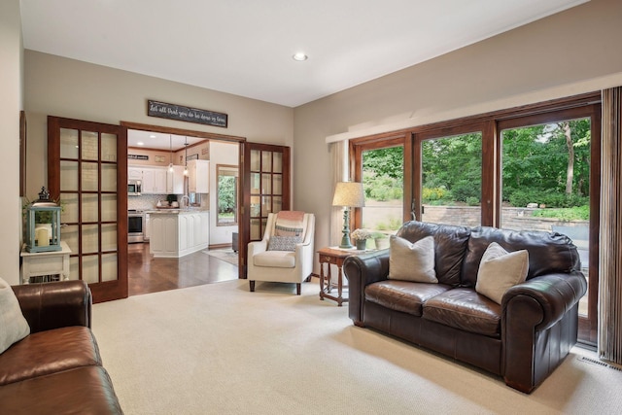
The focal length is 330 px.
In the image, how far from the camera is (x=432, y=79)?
3635mm

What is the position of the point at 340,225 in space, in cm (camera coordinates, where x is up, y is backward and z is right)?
(-26, -467, 42)

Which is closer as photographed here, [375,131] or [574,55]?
[574,55]

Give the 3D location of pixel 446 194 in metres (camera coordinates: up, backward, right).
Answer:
(0.14, -3.69, 1.51)

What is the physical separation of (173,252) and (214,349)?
4.73 metres

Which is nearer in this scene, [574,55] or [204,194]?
[574,55]

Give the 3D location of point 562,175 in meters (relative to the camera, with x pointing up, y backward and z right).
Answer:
(0.28, -2.92, 2.21)

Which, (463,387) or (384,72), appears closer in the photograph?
(463,387)

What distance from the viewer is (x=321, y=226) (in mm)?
5086

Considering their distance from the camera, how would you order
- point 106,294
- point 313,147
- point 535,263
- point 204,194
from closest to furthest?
point 535,263 < point 106,294 < point 313,147 < point 204,194

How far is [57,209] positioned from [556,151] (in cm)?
459

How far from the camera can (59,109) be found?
362 cm

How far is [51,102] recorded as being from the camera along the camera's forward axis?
3.58 m

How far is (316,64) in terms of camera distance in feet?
12.6

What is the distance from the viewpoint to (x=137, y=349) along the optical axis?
2689 mm

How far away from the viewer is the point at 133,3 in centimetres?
269

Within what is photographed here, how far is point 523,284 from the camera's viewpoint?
219cm

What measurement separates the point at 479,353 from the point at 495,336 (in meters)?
0.18

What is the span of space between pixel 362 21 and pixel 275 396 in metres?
3.03

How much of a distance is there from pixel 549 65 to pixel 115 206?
4.74m

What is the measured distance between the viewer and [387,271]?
10.8ft

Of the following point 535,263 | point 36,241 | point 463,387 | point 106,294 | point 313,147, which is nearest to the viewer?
point 463,387

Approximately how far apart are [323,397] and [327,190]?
3.27 m
